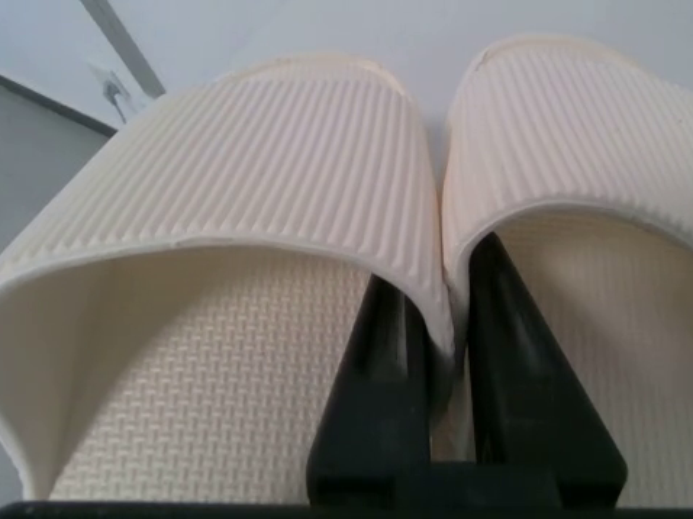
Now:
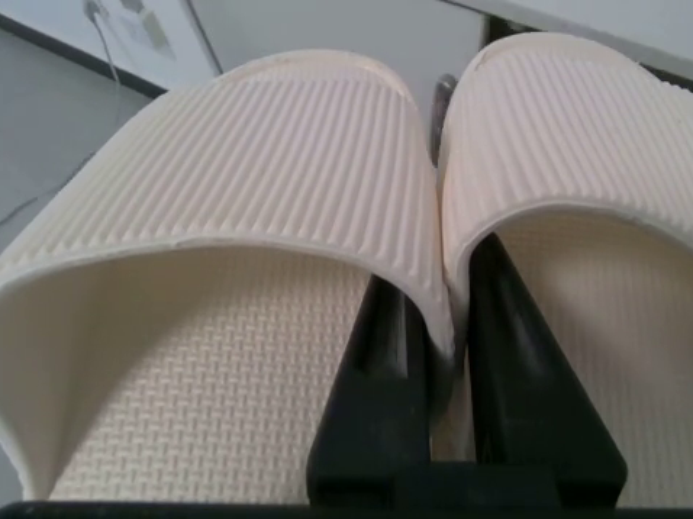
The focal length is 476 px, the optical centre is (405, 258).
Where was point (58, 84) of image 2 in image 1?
[79, 155]
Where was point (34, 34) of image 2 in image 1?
[53, 102]
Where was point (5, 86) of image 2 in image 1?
[26, 158]
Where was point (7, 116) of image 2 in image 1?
[29, 191]
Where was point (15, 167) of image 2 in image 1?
hidden
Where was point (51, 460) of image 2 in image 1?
on the gripper
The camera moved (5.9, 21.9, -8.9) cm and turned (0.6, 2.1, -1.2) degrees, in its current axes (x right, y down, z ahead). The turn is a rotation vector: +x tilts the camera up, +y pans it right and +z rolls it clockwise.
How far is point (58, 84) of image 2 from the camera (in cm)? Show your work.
Match in image 1: (79, 155)
Lens distortion: small
With the camera's turn undone = (79, 155) rotated by (-0.6, -2.1, 1.2) degrees = (56, 150)
Disparity in y = 150 - 84 = 66 px
Pixels from centre = 150 - 258 = -108 px
Depth = (focal length × move down - pixels from centre × move ahead) / disparity = (476 × 21.9 - (-108) × (-8.9)) / 66 = (10424.4 - 961.2) / 66 = 9463.2 / 66 = 143.4 cm
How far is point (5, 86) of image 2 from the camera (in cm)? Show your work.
Match in image 1: (26, 158)
Lens distortion: small
With the camera's turn undone = (26, 158) rotated by (-0.6, -2.1, 1.2) degrees = (0, 152)
Disparity in y = 152 - 86 = 66 px
Pixels from centre = 152 - 258 = -106 px
Depth = (focal length × move down - pixels from centre × move ahead) / disparity = (476 × 21.9 - (-106) × (-8.9)) / 66 = (10424.4 - 943.4) / 66 = 9481 / 66 = 143.7 cm
